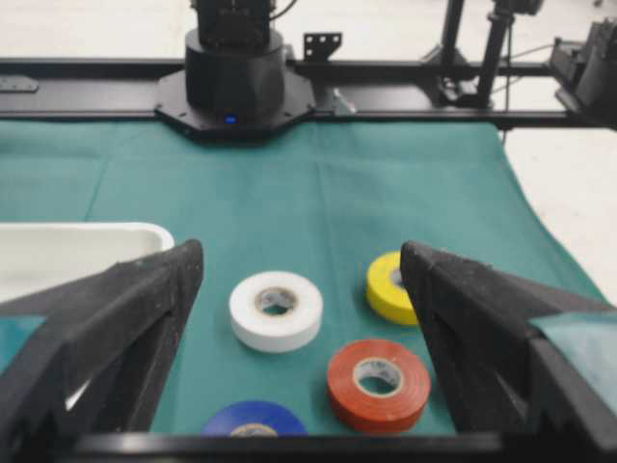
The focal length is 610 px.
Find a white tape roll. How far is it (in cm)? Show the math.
Pixel: (275, 306)
Edges: (230, 312), (321, 312)
Size in pixels = 321 - 230 = 91 px
Actual size ~ 7.3 cm
Depth = focal length * actual size / size in pixels = 610 * 7.3 / 91 = 48.9 cm
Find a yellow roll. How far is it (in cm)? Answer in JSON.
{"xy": [388, 299], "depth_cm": 51.6}
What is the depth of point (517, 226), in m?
0.64
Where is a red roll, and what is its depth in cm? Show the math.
Pixel: (371, 412)
Edges: (329, 386), (430, 386)
Size in pixels = 430 - 329 = 101 px
Actual size ~ 7.3 cm
Depth = focal length * actual size / size in pixels = 610 * 7.3 / 101 = 44.1 cm
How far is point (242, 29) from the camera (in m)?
0.74
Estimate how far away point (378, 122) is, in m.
0.80
